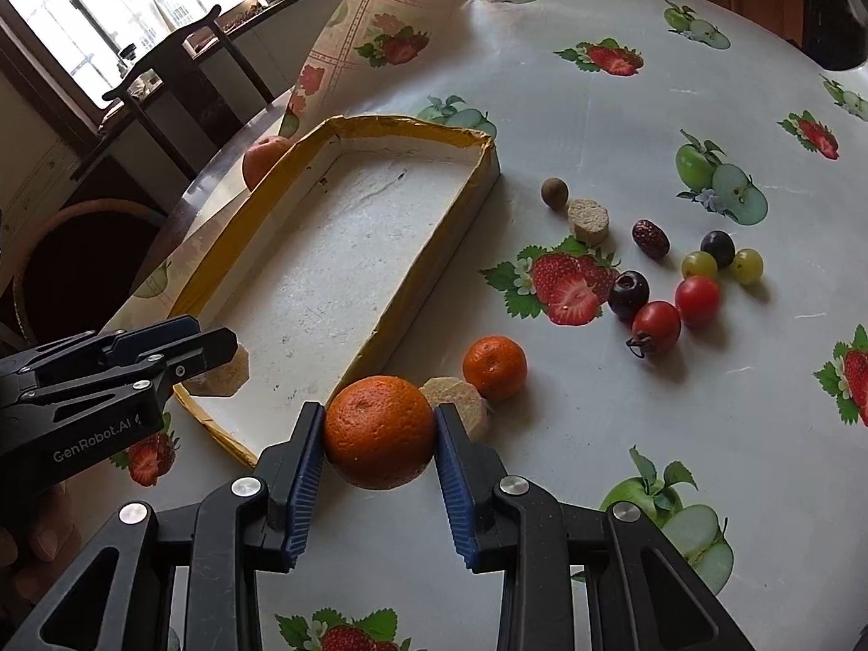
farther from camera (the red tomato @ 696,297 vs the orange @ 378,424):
the red tomato
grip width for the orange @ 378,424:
3.3 cm
